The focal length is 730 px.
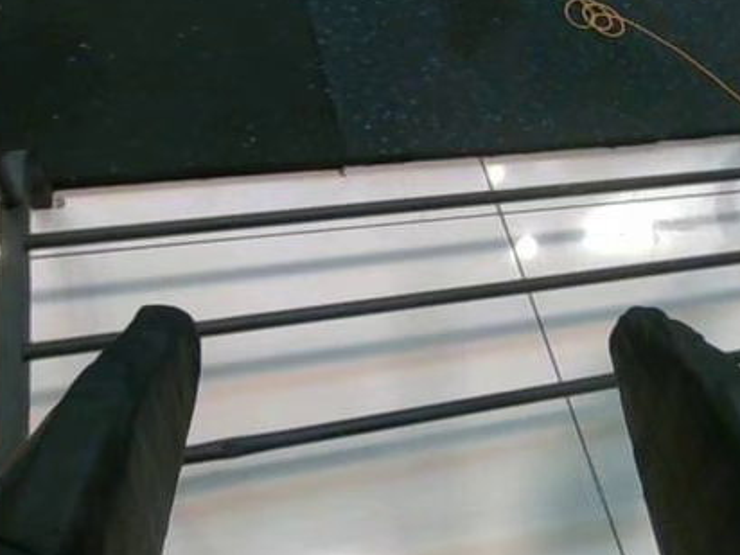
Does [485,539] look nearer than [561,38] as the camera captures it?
Yes

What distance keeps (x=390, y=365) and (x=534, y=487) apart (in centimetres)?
17.3

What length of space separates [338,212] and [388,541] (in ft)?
0.95

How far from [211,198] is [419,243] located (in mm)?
228

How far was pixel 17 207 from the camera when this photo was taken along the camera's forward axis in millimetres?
589

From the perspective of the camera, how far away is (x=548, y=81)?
913 millimetres

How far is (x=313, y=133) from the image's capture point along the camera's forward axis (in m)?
0.82

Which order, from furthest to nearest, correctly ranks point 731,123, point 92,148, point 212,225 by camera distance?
1. point 731,123
2. point 92,148
3. point 212,225

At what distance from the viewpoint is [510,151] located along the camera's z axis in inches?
33.81

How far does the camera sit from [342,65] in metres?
0.87

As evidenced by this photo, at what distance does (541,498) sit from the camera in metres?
0.68

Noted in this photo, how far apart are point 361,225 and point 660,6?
57.3 cm

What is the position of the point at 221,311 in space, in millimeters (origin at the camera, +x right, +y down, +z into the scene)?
(-145, 33, 709)

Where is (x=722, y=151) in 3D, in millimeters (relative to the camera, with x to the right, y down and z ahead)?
(451, -161, 928)

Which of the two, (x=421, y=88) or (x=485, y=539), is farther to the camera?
(x=421, y=88)

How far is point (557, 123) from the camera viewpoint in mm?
886

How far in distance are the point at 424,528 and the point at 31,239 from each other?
0.41 m

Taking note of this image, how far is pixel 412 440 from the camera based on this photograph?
0.68 metres

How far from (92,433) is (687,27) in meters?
1.10

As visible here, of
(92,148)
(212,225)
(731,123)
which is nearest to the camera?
(212,225)

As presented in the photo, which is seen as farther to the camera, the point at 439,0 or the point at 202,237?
the point at 439,0

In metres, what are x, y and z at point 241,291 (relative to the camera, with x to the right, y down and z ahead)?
(-0.128, 0.014, 0.723)

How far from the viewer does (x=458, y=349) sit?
2.417 feet
